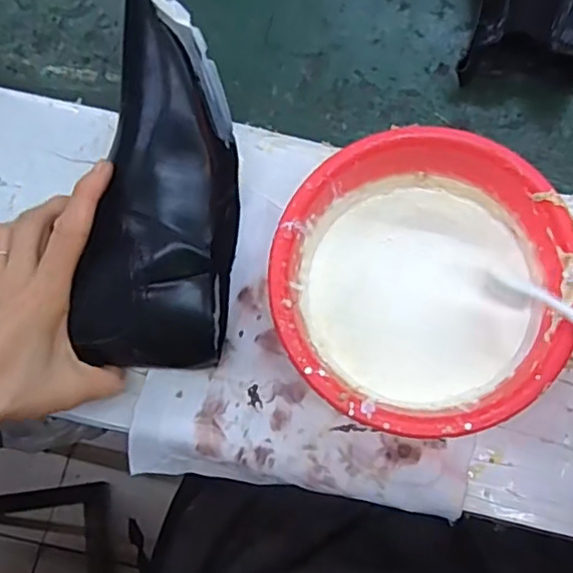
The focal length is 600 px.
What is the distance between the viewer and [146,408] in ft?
1.413

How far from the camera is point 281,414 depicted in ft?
1.395

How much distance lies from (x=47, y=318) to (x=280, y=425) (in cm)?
16.6

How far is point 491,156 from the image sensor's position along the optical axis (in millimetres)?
378

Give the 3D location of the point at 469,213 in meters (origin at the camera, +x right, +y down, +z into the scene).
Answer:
(0.131, -0.052, 0.422)

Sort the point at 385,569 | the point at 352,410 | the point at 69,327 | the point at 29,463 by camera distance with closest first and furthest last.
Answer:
1. the point at 352,410
2. the point at 69,327
3. the point at 385,569
4. the point at 29,463

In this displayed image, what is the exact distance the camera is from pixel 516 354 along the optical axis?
391mm

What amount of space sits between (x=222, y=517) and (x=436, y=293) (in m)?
0.254

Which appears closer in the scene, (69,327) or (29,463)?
(69,327)

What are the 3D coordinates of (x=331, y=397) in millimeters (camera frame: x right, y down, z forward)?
(28, 67, 356)

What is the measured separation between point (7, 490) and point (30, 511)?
5.8 centimetres

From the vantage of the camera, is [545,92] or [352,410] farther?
[545,92]

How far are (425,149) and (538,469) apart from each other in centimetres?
23.6

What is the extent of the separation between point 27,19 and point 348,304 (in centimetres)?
39.1

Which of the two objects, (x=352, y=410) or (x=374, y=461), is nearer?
(x=352, y=410)

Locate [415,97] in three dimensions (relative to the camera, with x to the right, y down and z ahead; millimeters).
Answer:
(111, -159, 512)

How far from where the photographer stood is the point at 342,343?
41.5cm

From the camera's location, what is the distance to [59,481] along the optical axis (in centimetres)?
118.1

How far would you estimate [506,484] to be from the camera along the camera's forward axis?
0.403 m

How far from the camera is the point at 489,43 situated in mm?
470

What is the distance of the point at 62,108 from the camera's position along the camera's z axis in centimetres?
49.2

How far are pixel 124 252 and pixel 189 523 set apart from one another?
0.783 feet

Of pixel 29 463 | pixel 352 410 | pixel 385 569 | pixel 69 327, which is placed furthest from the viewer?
pixel 29 463
